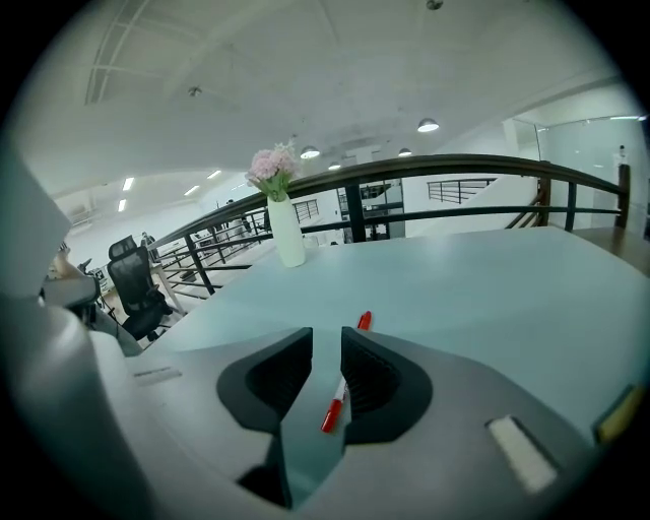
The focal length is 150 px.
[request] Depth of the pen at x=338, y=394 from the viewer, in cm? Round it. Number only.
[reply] 11
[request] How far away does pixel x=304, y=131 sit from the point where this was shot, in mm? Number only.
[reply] 3910
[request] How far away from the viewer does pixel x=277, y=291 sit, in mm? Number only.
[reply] 317
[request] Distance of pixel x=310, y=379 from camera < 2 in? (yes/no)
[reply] No.
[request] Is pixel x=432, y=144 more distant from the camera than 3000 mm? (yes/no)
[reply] Yes.
